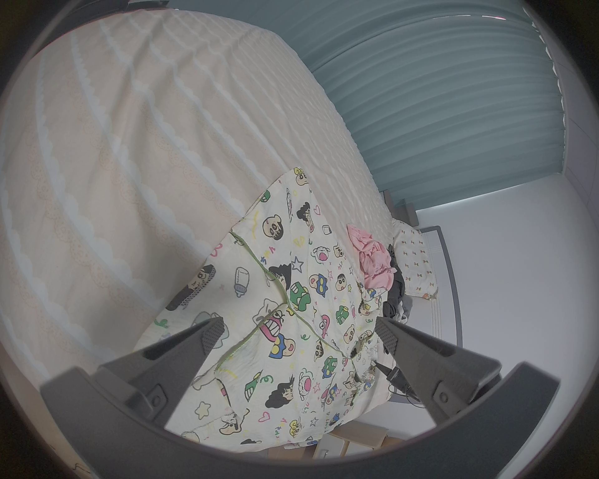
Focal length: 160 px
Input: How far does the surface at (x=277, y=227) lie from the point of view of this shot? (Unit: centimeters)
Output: Around 25.9 cm
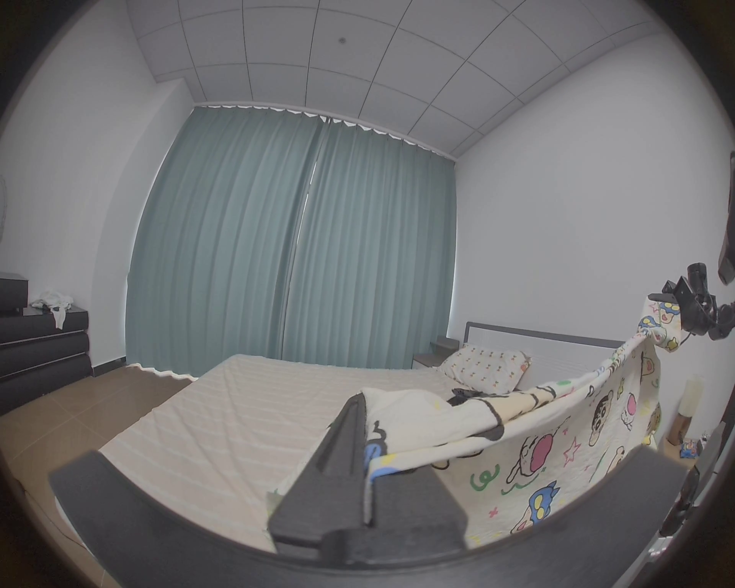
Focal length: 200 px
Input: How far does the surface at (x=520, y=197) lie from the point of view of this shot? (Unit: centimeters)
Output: Around 129.4 cm
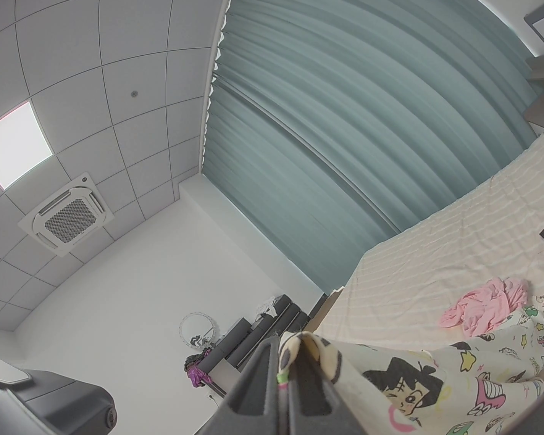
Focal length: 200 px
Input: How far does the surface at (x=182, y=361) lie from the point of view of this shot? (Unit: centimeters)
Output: Around 209.6 cm
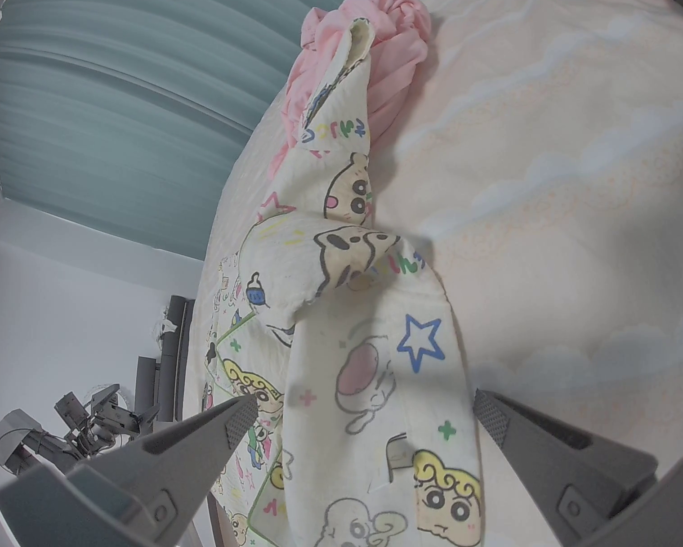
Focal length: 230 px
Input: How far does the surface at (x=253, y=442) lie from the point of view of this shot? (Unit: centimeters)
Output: Around 20.5 cm
